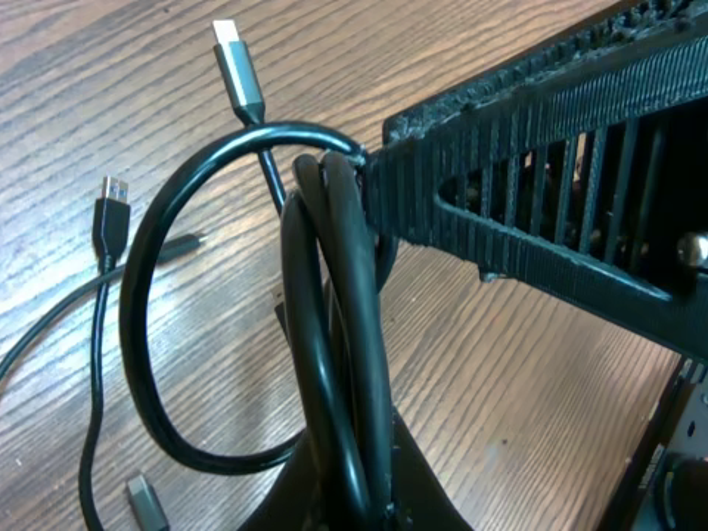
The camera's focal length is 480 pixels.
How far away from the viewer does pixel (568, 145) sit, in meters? about 0.085 m
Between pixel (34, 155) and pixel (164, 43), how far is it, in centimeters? about 10.3 cm
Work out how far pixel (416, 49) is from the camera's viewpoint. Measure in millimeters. about 388 mm
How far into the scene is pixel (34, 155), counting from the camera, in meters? about 0.248 m
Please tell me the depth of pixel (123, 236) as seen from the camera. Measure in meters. about 0.255 m
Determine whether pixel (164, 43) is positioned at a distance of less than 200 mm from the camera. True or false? false
